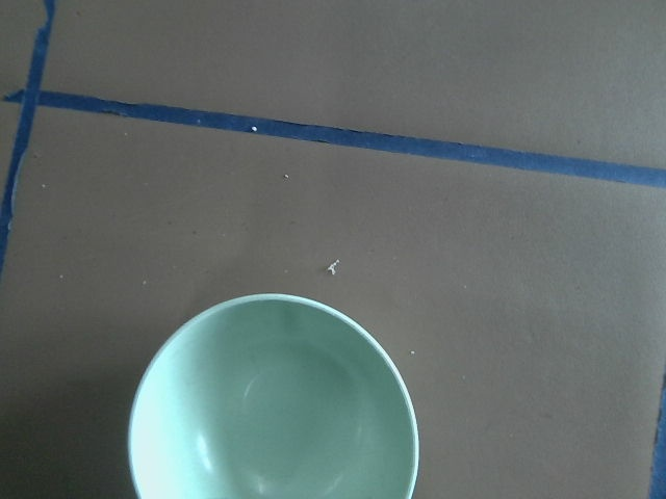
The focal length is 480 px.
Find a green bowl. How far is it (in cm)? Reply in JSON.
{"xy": [272, 397], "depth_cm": 26.9}
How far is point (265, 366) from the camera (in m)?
0.27
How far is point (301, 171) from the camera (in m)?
0.28
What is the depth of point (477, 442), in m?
0.27
